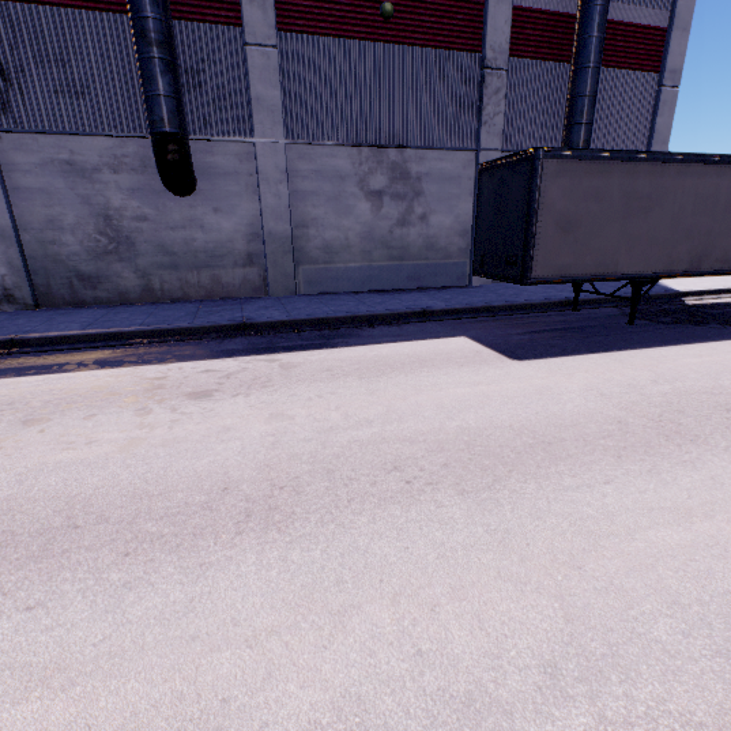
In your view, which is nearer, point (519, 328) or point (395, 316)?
point (519, 328)

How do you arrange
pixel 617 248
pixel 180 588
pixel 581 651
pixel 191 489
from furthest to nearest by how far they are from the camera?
pixel 617 248 > pixel 191 489 > pixel 180 588 > pixel 581 651

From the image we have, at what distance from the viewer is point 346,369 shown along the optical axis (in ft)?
26.9

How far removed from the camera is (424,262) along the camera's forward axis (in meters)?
17.1

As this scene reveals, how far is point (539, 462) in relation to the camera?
4767 mm

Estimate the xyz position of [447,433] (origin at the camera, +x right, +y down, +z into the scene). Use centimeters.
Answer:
(105, 88, 551)

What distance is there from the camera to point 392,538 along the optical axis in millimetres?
3626

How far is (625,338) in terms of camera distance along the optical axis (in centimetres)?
1005

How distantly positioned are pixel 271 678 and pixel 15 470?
419 cm

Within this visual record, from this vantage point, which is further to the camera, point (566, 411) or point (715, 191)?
point (715, 191)

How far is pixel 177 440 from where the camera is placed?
5.52m

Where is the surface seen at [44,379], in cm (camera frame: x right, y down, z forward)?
(-581, 27, 805)

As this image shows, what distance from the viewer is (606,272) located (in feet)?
34.7

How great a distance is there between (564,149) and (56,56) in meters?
13.7

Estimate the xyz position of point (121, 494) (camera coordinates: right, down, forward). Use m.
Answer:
(-2.44, 1.31, 4.38)

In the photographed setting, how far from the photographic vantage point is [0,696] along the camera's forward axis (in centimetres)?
245

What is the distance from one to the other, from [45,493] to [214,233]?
472 inches

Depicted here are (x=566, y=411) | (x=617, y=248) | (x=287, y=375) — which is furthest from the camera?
(x=617, y=248)

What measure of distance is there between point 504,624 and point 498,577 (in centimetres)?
41

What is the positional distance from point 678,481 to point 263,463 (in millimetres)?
4402

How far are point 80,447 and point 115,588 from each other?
112 inches

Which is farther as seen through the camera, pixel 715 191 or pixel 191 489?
pixel 715 191

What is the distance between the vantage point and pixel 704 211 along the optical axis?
10.8m
